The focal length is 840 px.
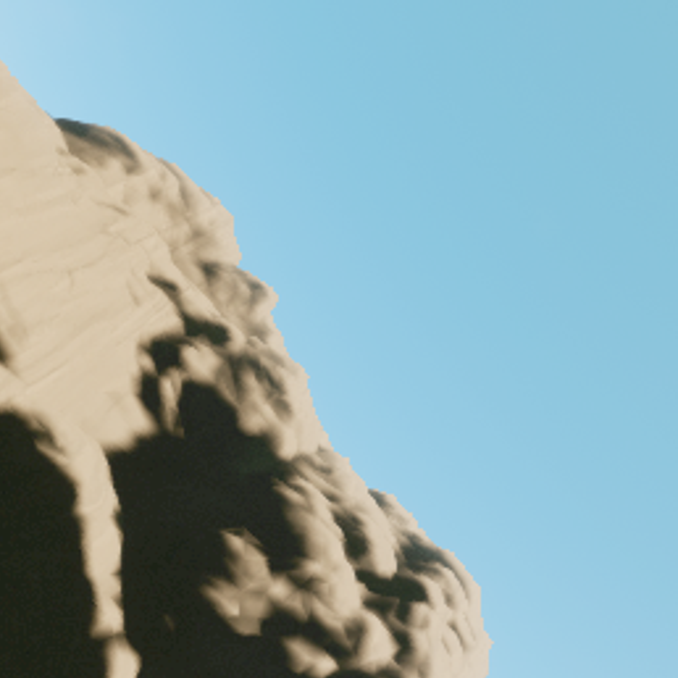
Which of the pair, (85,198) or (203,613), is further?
(85,198)

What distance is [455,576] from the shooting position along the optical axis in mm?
39895

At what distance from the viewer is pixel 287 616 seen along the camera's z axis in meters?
31.2

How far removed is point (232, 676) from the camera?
98.9 ft

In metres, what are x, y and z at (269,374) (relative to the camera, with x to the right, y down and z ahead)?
(-3.54, 1.57, 40.55)

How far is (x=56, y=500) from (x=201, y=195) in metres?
22.4

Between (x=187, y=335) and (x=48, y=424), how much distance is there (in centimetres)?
1162

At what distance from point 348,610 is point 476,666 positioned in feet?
31.4

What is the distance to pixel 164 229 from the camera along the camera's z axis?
43.5 metres

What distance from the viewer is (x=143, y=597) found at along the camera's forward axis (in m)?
28.3

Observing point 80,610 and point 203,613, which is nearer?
point 80,610

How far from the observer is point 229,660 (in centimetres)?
3014

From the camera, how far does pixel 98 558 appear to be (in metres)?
26.7

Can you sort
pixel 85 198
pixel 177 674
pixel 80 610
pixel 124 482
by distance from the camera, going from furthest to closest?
pixel 85 198
pixel 124 482
pixel 177 674
pixel 80 610

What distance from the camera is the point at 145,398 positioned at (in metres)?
35.5

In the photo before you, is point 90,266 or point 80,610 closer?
point 80,610

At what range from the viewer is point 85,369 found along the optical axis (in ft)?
105

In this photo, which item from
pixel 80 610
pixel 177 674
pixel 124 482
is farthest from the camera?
pixel 124 482

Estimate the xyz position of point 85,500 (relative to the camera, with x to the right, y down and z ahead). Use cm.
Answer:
(-824, 507, 2702)

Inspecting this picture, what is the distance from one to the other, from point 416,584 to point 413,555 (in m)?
3.05

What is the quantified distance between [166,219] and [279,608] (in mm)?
21544

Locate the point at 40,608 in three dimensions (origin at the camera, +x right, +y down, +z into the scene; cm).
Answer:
(-935, 823, 2630)

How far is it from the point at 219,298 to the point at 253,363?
226 inches
